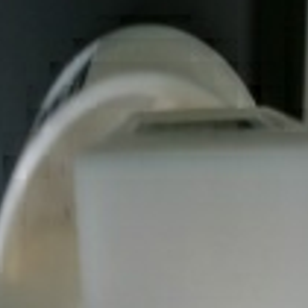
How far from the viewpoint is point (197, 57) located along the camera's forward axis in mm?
146

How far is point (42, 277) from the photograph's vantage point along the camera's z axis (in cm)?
16.1

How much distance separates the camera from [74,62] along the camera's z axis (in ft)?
0.507

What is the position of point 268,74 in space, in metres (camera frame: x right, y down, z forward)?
(0.038, -0.015, 0.153)

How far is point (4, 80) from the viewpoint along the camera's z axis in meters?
0.157

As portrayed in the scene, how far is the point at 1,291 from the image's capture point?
15.9cm

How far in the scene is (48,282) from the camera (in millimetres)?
159

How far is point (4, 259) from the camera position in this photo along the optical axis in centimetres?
16.3

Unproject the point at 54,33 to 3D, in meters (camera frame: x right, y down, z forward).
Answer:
(-0.032, -0.022, 0.153)

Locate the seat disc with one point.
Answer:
(98, 101)

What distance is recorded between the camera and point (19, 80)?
15.6 centimetres
